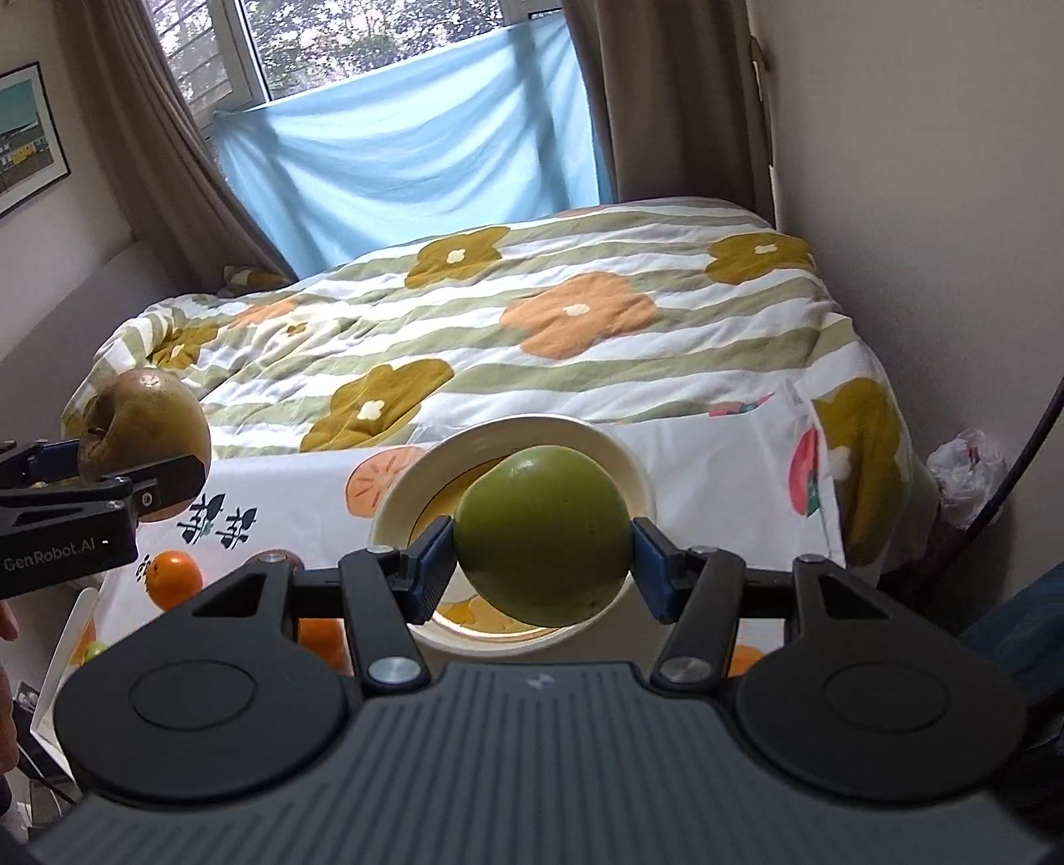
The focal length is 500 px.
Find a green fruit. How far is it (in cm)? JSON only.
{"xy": [542, 535], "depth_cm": 12.0}
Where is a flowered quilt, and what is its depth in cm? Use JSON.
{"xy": [532, 312], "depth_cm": 94.9}
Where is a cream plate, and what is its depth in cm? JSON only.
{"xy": [638, 480], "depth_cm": 32.7}
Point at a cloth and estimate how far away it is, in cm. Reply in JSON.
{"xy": [719, 480], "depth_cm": 35.0}
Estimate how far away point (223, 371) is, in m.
1.101
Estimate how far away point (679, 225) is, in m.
1.101
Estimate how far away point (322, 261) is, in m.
1.697
